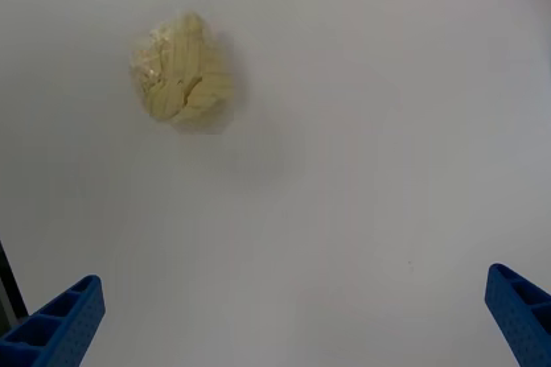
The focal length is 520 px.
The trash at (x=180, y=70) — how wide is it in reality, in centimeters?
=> about 6.0 centimeters
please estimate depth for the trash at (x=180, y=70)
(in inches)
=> about 12.1 inches
